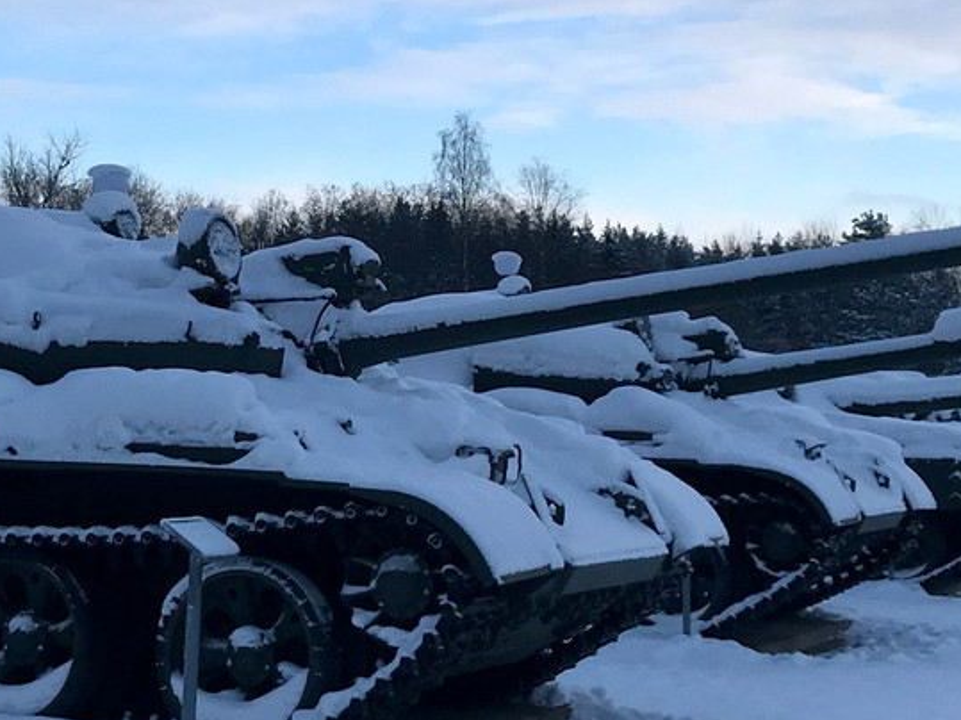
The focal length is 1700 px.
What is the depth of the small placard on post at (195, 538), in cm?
743.2
